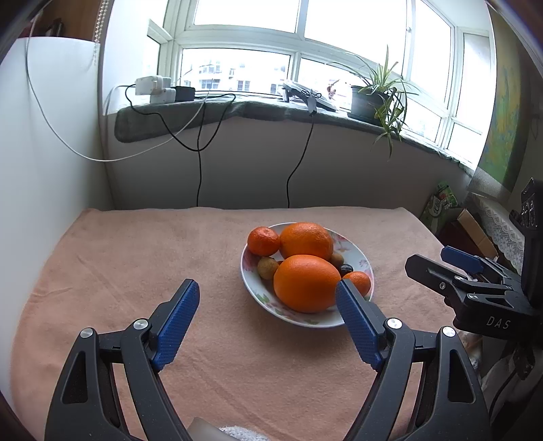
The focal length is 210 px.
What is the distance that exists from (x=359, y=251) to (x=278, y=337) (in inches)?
6.73

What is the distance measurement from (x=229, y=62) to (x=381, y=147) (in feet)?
3.19

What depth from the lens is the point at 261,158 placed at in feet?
1.58

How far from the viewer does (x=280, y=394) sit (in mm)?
149

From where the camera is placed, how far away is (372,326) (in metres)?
0.07

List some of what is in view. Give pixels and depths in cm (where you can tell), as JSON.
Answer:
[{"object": "pink towel", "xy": [135, 271], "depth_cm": 24.4}, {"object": "white wall panel", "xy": [50, 153]}, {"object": "white floral plate", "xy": [353, 248], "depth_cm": 29.4}]

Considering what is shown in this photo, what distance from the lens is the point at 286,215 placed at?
40.0 cm

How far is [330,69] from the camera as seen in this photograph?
987mm

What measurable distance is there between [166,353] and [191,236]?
0.27 metres

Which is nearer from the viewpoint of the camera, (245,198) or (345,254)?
(345,254)

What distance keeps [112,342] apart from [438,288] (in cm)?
18.6

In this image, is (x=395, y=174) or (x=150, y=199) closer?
(x=150, y=199)

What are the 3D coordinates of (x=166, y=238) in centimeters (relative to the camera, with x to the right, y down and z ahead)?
(-16.2, 2.0, 30.6)

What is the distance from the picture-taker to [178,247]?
296 mm

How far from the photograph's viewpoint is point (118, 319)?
0.18 metres

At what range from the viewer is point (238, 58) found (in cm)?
90.2

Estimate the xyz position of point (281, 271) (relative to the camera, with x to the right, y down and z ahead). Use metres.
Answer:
(0.015, 0.048, 0.218)

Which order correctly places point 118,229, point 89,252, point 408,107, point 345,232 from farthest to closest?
point 408,107 > point 345,232 > point 118,229 > point 89,252
